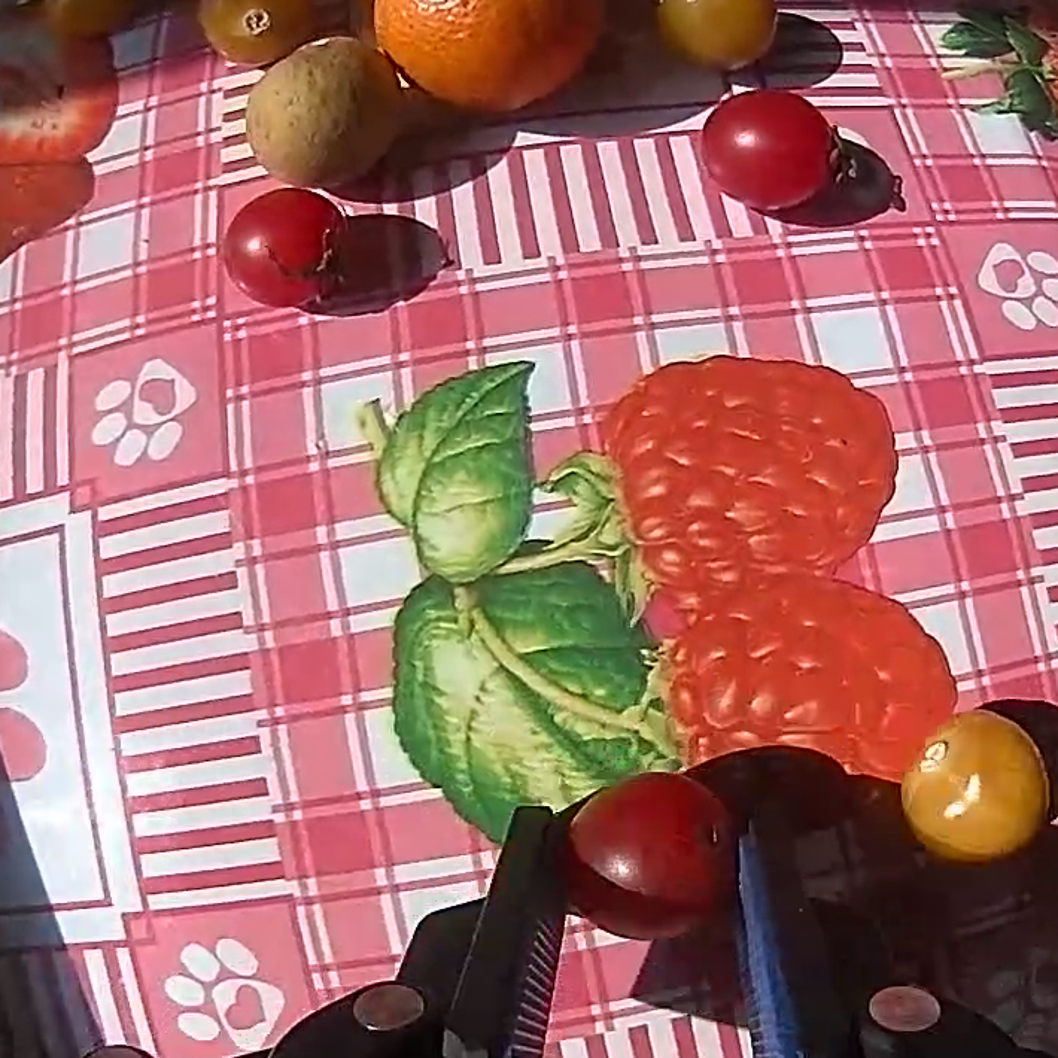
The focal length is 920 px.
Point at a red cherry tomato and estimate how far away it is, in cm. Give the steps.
Position in the image: (651, 868)
Edge pixels: (568, 855), (735, 855)
Apparent span = 735 - 568 = 167 px
Physical span ≈ 2.1 cm
Depth = focal length * physical span / apparent span = 920 * 2.1 / 167 = 11.6 cm
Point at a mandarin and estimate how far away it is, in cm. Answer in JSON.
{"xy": [486, 14], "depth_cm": 12.0}
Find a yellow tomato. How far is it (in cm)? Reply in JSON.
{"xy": [975, 787], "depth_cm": 12.0}
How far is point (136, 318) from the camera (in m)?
0.14
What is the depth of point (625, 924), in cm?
11.0
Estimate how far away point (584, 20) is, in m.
0.13
